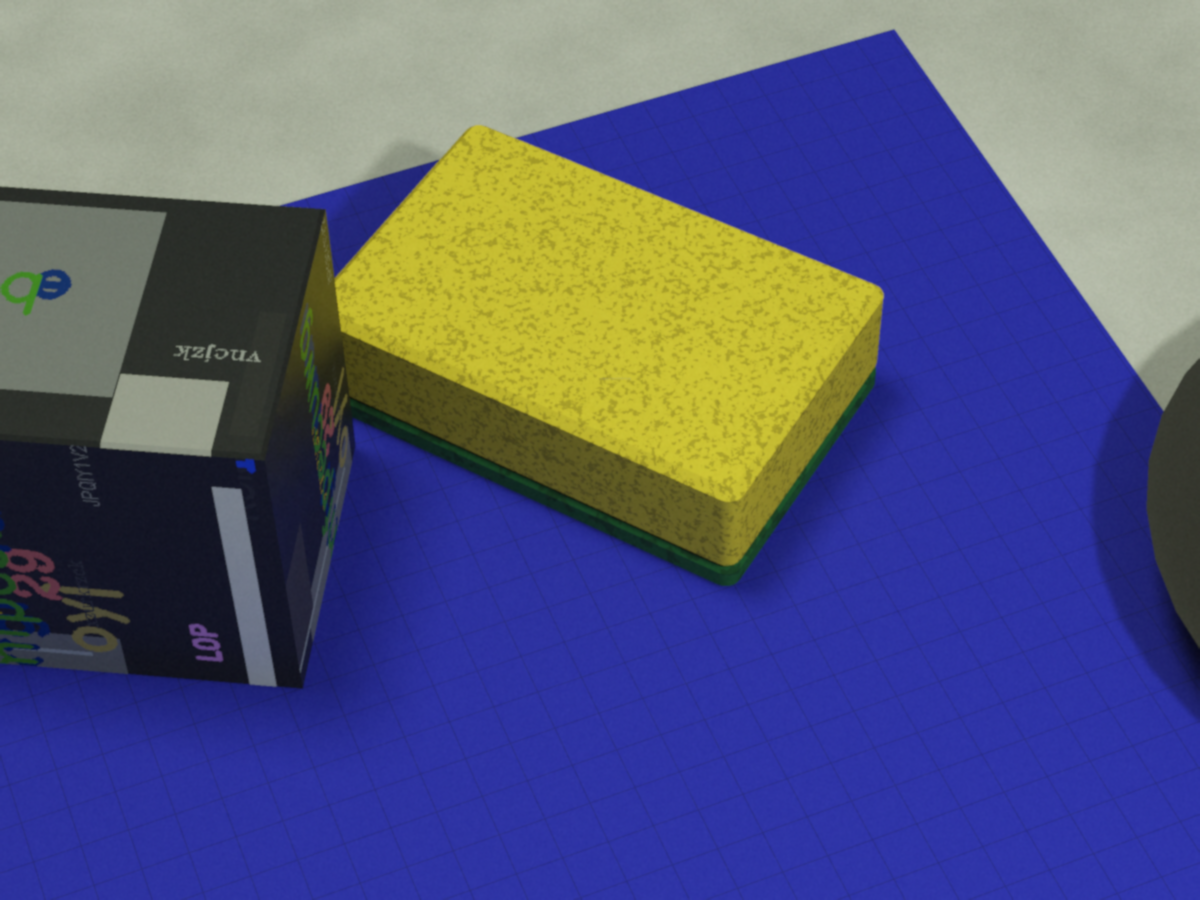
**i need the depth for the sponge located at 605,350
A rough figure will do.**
Approximately 564 mm.

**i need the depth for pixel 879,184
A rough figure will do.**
Approximately 637 mm.

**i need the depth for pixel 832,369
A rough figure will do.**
Approximately 562 mm.

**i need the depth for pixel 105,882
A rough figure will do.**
Approximately 520 mm.

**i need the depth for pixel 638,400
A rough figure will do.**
Approximately 555 mm.

